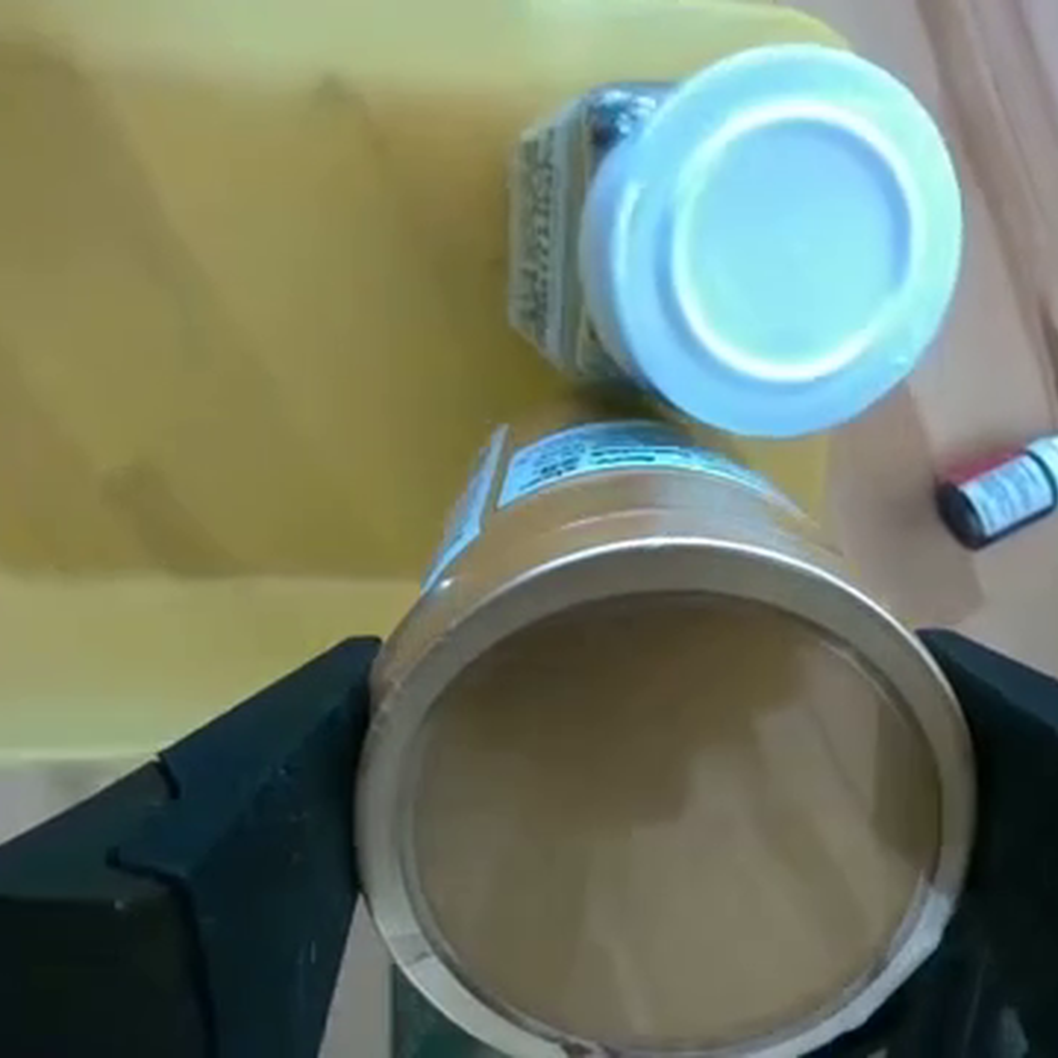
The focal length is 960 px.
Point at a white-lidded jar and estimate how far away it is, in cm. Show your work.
Pixel: (739, 204)
Edges: (734, 57), (734, 430)
Apparent size = 430 - 57 = 373 px
True size ≈ 4.4 cm
Depth = focal length * true size / apparent size = 960 * 4.4 / 373 = 11.3 cm
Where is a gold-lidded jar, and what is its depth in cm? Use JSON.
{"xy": [665, 797], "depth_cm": 8.7}
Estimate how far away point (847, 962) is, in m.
0.089
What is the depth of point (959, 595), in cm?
25.6
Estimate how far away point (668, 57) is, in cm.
20.5
